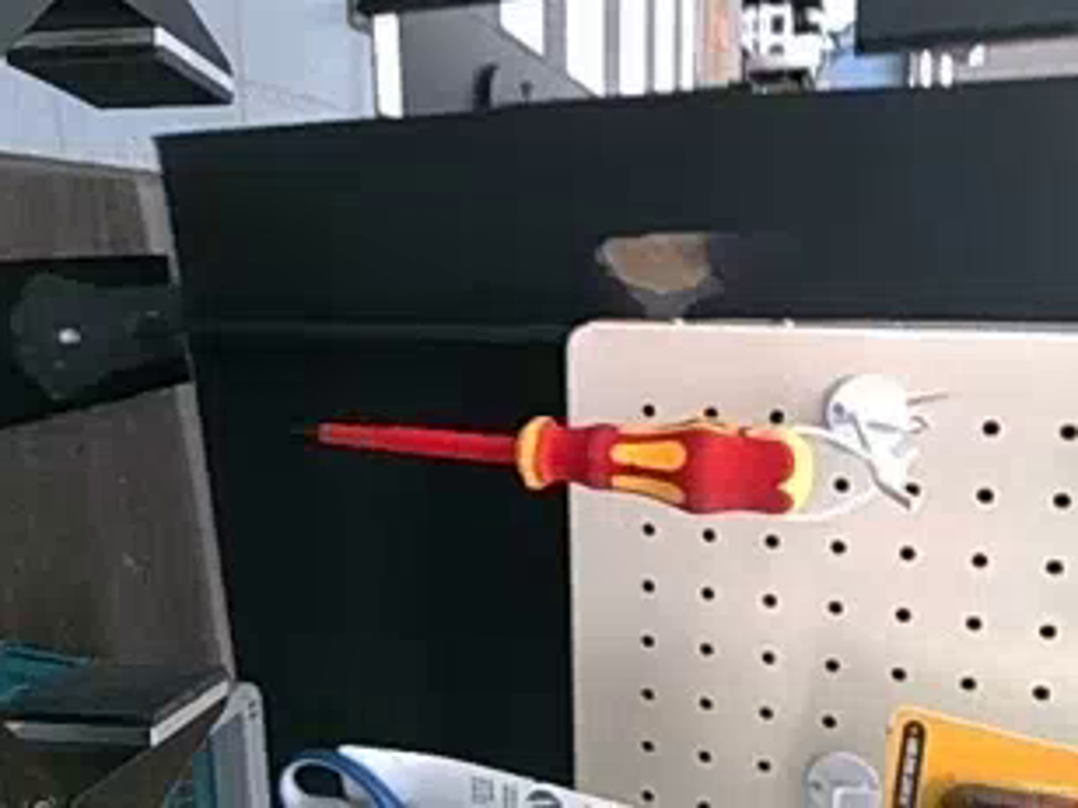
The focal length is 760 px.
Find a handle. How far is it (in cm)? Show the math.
Location: (715, 466)
Opposite edges: (519, 463), (809, 469)
Span in pixels = √((809 − 519)² + (469 − 463)²) = 290 px
Real span ≈ 9.9 cm
Depth = focal length × real span / span in pixels = 760 × 9.9 / 290 = 25.9 cm
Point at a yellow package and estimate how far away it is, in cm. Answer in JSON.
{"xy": [960, 764], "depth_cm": 27.9}
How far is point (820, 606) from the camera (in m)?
0.345
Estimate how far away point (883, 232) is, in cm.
34.2
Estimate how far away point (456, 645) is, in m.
0.455
